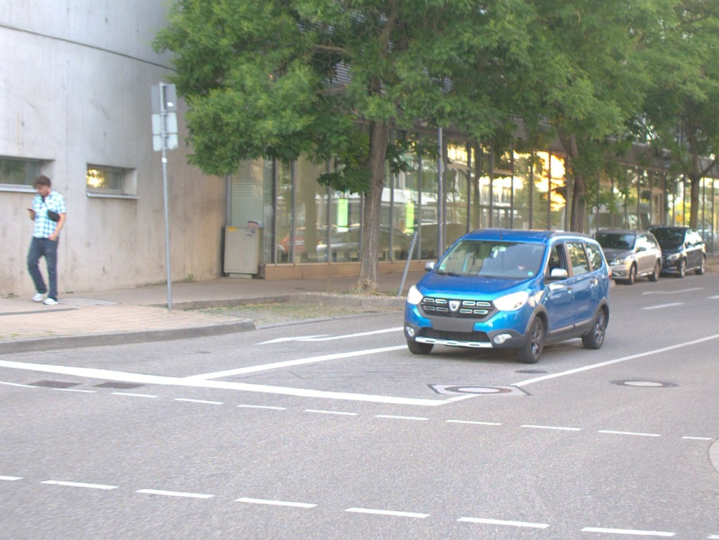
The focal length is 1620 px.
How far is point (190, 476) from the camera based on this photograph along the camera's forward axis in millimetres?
11195

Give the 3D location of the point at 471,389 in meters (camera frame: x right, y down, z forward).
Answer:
(1.24, 1.31, 17.96)

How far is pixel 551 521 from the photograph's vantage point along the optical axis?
31.5 feet

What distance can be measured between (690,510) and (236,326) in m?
14.5

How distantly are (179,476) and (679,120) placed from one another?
117 ft

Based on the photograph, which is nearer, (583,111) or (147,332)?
(147,332)

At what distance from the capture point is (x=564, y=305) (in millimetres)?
20902

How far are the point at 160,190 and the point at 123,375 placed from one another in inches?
491

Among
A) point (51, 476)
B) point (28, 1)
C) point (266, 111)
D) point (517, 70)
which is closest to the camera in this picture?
point (51, 476)

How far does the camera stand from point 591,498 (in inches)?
416

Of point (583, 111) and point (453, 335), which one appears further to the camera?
point (583, 111)

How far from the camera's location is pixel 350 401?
16.5m

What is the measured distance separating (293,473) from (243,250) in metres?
24.3

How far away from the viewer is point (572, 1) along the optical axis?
30108 millimetres

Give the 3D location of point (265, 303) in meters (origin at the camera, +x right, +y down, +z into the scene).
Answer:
(-1.68, 0.60, 28.97)

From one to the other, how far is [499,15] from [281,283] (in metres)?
10.4

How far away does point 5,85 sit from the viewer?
976 inches

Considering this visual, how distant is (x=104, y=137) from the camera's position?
27.8 metres

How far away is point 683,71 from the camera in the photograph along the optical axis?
3845 cm

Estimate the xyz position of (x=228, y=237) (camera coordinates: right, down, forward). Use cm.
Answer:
(-280, -70, 3474)

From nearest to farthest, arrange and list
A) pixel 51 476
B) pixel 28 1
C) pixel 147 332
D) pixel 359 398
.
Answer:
pixel 51 476
pixel 359 398
pixel 147 332
pixel 28 1

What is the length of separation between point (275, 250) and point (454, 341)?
51.7 ft

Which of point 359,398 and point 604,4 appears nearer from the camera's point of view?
point 359,398
